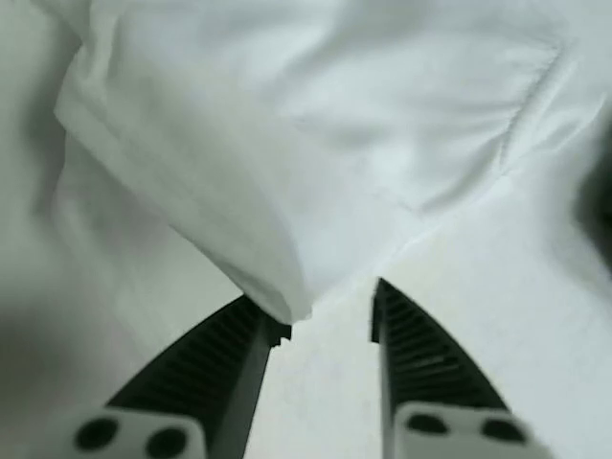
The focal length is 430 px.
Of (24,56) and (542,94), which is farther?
(542,94)

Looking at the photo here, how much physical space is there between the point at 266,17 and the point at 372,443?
0.180m

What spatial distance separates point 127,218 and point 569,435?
22.7cm

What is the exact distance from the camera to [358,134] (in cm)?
17.5

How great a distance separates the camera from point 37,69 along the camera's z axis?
15.9cm

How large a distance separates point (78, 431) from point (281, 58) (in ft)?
0.458

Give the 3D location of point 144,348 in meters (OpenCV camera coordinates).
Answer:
(-0.062, 0.046, 0.168)

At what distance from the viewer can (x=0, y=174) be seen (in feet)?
0.515

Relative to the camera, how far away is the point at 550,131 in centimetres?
20.4

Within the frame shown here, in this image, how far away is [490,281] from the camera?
0.198 m

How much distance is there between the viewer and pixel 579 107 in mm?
207

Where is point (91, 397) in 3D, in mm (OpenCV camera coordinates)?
(-80, 63, 164)

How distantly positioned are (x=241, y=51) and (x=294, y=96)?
25 millimetres

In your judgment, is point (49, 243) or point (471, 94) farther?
point (471, 94)

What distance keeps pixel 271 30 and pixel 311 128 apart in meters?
0.040

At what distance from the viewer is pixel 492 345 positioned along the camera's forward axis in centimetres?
19.9

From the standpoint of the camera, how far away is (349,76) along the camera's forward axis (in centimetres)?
17.4

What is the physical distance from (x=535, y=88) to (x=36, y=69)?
210 mm

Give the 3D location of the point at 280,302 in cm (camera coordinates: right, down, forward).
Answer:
(-0.8, 2.2, 12.9)

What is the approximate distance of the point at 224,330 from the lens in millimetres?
111

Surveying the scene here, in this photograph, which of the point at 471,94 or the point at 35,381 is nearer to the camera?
the point at 35,381
